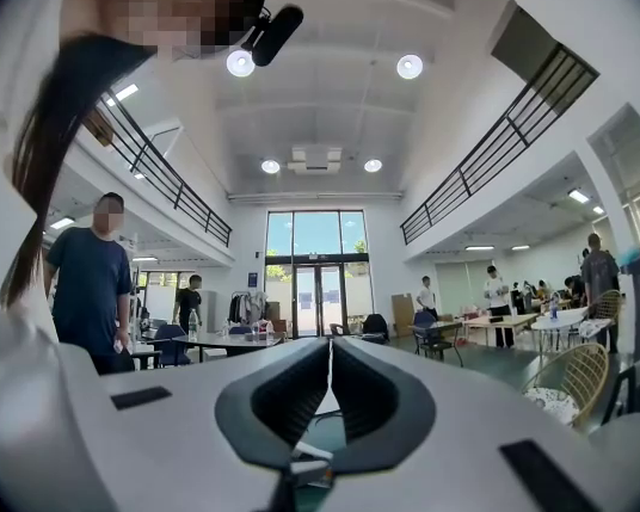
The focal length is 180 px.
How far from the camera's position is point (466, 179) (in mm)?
2931

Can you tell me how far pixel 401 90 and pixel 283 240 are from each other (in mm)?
5691

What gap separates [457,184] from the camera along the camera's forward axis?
322.3 centimetres

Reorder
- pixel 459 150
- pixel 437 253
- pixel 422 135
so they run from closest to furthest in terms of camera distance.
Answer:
pixel 459 150 → pixel 422 135 → pixel 437 253

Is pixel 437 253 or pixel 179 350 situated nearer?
pixel 179 350

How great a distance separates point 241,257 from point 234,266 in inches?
15.07

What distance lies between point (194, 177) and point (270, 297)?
4065 mm

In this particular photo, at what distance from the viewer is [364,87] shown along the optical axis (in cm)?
347.2

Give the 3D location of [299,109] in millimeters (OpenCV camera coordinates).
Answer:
(-604, -3953, 4046)

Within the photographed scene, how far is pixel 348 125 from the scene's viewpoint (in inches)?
178.14

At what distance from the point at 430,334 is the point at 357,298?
341.0 cm

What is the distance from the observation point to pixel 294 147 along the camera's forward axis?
4.59 m

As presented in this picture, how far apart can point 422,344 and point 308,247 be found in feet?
14.23

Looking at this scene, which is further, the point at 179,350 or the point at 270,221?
the point at 270,221

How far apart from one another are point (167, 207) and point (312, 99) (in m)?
4.26

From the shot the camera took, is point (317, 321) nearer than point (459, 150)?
No

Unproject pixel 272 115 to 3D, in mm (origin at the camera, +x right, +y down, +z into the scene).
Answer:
(-1343, -3870, 4149)

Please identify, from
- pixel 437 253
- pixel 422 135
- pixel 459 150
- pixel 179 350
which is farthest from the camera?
pixel 437 253

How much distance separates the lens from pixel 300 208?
20.110 ft

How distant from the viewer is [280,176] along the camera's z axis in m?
6.06

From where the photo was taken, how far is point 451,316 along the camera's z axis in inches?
192.72

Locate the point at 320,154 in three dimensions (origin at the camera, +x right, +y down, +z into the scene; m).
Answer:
(-0.002, -2.874, 4.700)

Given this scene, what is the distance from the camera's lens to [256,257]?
18.614 ft
